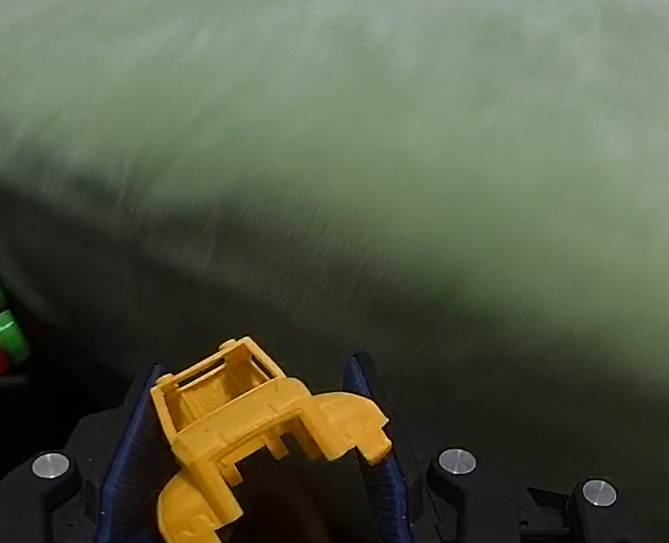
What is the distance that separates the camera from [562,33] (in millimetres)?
249

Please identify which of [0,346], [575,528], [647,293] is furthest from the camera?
[0,346]

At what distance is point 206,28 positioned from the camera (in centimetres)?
27.1

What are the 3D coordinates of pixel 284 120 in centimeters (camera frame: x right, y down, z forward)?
(-1.9, -5.8, 18.4)

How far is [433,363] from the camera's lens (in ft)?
0.471

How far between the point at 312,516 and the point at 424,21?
1.003ft

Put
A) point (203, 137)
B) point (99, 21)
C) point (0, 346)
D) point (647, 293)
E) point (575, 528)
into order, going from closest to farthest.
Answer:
point (575, 528)
point (647, 293)
point (0, 346)
point (203, 137)
point (99, 21)

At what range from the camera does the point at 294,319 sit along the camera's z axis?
0.525 ft

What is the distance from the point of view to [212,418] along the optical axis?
0.296 ft

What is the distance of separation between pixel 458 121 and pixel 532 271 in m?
0.075

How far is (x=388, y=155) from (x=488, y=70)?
8.9cm

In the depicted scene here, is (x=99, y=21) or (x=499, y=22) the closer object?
(x=499, y=22)

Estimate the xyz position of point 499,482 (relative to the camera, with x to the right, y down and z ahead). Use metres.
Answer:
(0.031, 0.038, 0.081)

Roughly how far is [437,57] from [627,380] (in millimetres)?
172

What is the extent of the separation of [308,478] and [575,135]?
0.226 metres

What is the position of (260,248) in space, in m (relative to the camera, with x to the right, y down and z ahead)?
(-0.024, -0.007, 0.158)

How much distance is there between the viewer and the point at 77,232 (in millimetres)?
214

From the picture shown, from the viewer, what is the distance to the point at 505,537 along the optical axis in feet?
0.220

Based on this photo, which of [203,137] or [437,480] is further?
[203,137]

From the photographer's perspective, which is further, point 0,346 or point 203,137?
point 203,137

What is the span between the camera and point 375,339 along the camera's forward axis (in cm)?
15.0

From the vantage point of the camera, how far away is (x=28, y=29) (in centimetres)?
34.4

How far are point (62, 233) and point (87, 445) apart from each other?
0.174 metres
